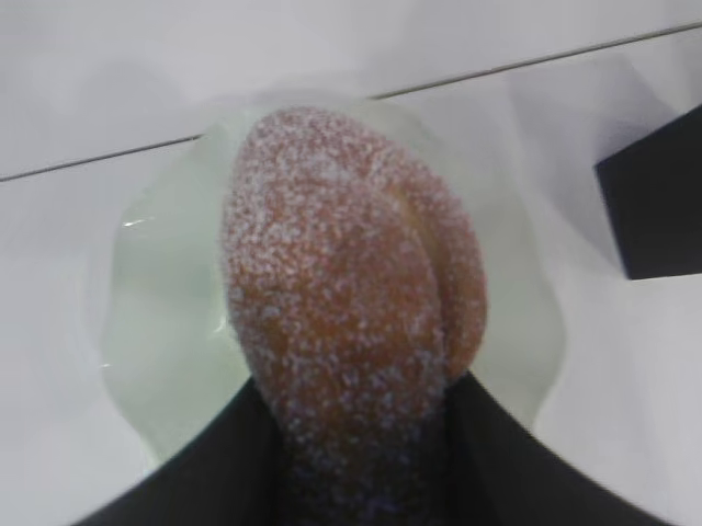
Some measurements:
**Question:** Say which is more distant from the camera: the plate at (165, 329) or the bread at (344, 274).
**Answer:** the plate

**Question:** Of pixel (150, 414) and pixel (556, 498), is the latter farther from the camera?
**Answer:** no

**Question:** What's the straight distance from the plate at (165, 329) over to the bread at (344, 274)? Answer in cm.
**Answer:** 21.0 cm

